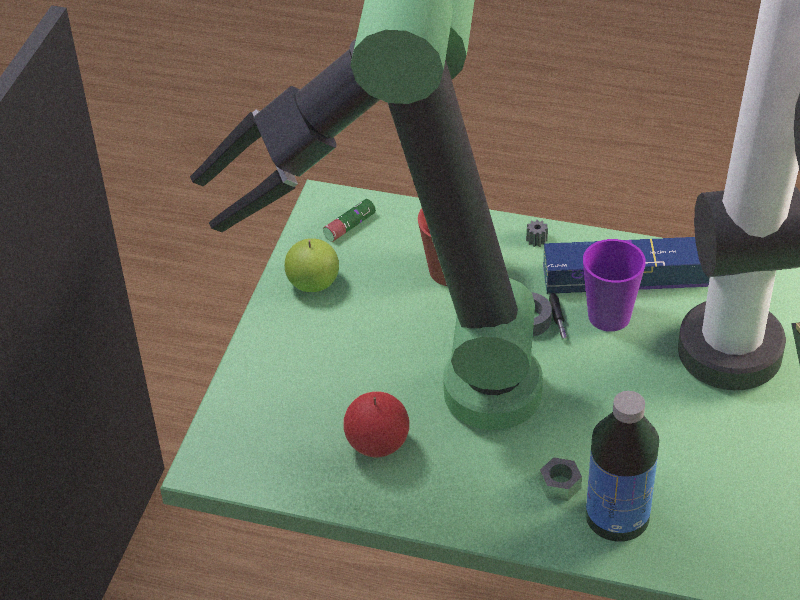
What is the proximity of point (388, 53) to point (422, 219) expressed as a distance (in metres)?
0.484

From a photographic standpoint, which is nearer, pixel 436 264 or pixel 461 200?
pixel 461 200

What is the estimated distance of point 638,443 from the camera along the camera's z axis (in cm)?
157.4

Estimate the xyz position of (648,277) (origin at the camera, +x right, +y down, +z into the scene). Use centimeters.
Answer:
(28.8, -2.6, 190.2)

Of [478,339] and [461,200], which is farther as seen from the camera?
[478,339]

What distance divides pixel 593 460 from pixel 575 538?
106 millimetres

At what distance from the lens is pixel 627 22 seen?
3.430 m

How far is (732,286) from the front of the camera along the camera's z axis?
1.725 meters

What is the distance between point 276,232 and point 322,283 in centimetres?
112.5

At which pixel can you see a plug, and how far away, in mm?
(557,314), 1877 mm

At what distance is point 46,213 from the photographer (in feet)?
6.693

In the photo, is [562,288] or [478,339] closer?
[478,339]

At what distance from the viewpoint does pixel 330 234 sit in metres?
1.981

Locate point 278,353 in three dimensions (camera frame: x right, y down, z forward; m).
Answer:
(-0.138, 0.061, 1.864)

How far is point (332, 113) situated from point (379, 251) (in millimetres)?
430

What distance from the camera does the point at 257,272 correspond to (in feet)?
9.650

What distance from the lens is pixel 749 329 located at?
1767 mm

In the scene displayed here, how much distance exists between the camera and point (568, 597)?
2.438 m

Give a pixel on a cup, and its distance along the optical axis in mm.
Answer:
(612,282), 1801 mm
